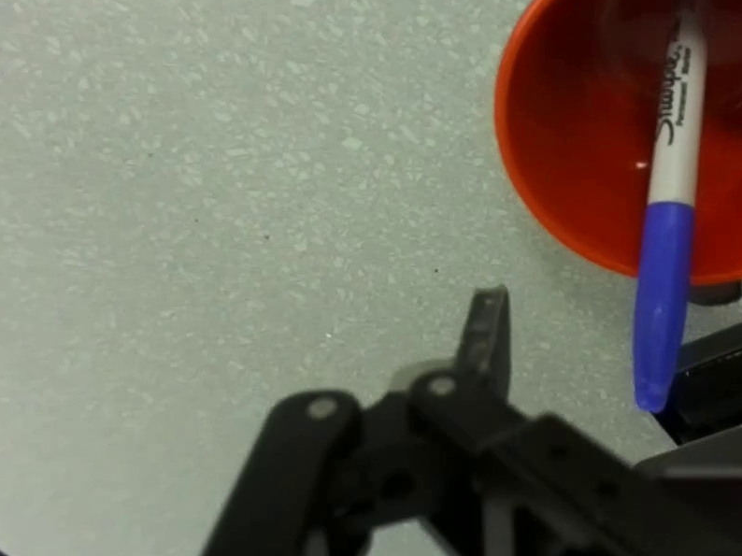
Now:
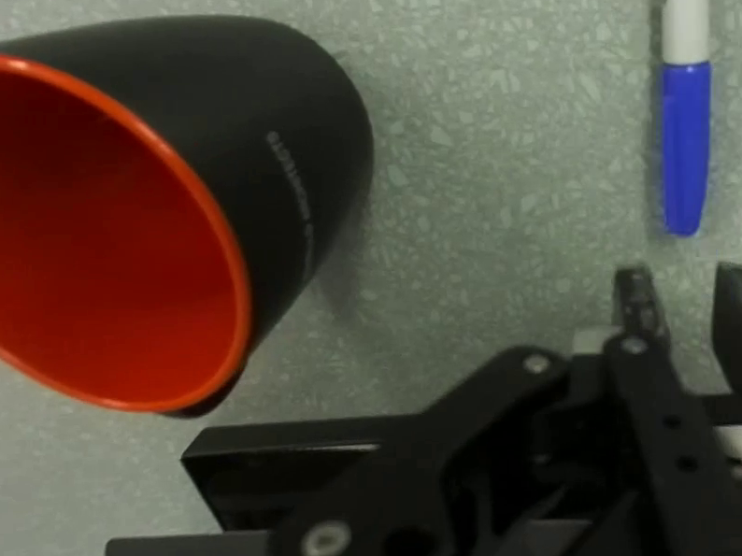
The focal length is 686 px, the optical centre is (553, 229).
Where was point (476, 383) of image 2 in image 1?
on the gripper
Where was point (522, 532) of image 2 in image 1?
on the gripper
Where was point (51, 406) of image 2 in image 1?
hidden
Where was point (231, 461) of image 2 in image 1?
[688, 377]
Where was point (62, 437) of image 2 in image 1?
hidden
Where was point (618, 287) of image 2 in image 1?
on the gripper
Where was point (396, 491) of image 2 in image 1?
on the gripper
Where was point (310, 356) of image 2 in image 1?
out of view
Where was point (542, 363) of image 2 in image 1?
on the gripper
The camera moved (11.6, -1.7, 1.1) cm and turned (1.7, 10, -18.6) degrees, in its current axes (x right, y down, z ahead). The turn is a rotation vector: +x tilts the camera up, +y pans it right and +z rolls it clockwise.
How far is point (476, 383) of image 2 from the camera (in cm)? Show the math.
In image 1: it moves with the camera, so can't triangulate
Estimated depth ≈ 11.5 cm
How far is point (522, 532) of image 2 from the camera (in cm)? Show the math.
In image 1: it moves with the camera, so can't triangulate
Estimated depth ≈ 11.4 cm
